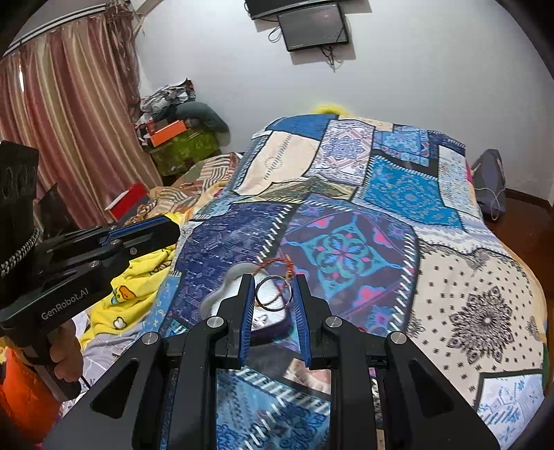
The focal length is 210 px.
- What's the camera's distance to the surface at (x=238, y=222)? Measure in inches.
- 14.2 in
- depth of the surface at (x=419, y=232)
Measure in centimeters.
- 29.3 cm
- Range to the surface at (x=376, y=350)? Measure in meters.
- 0.062 m
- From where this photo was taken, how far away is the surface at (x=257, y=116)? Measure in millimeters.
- 1494 mm
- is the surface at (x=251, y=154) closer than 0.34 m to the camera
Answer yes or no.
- no
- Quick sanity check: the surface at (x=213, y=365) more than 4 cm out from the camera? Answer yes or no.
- yes
